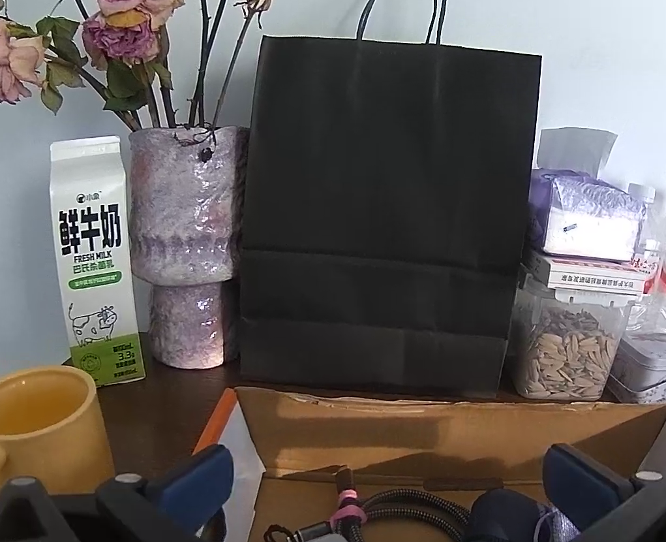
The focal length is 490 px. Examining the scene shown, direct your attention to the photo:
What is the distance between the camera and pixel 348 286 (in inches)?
17.39

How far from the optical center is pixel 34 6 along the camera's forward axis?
0.51 metres

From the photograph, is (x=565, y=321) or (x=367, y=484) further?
(x=565, y=321)

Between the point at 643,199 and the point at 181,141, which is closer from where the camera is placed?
the point at 181,141

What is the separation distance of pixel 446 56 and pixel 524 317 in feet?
0.82

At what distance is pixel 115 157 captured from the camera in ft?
1.35

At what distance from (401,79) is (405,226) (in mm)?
132

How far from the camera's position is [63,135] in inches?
21.49

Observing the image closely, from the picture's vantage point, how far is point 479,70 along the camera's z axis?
38.4 centimetres

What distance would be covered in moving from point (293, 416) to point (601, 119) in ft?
1.49

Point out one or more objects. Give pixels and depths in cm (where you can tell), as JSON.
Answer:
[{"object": "black paper bag", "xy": [386, 219], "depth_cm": 42.5}, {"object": "coiled braided cable", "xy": [412, 511]}, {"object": "yellow mug", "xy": [37, 435], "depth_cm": 22.9}, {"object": "dark blue pouch", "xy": [490, 539], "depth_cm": 20.6}, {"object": "milk carton", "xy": [96, 258], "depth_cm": 40.4}, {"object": "open cardboard box", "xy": [458, 415], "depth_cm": 29.9}]

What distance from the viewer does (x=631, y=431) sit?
0.30 metres

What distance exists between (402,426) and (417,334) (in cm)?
14.9

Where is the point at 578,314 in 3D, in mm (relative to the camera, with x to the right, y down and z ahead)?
(229, 37, 413)

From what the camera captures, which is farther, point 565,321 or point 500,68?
point 565,321

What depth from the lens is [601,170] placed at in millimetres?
375

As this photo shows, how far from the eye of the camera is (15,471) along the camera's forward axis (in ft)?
0.73

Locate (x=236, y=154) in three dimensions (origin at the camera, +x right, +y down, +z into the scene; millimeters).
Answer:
(-92, -110, 444)
